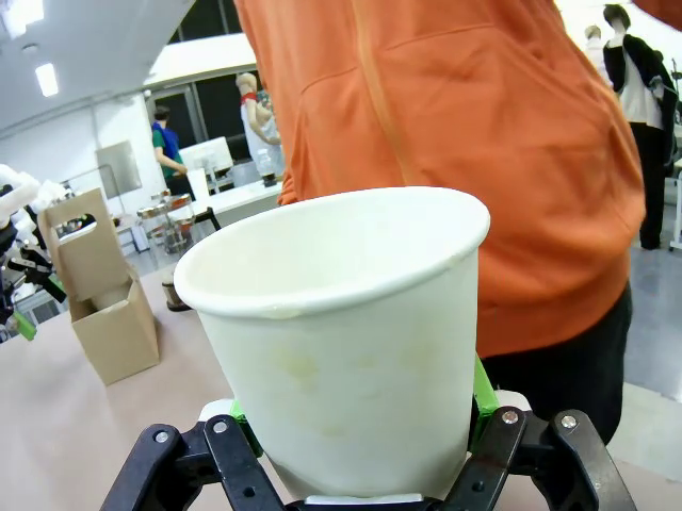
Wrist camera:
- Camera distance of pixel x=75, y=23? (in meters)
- 2.289 meters
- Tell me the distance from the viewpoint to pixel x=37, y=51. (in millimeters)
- 2365 millimeters
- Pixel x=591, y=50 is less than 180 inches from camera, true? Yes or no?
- yes
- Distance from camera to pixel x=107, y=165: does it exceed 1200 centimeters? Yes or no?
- no
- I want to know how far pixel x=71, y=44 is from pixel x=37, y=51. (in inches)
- 14.9 inches
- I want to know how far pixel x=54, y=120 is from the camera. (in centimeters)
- 456.8 centimeters
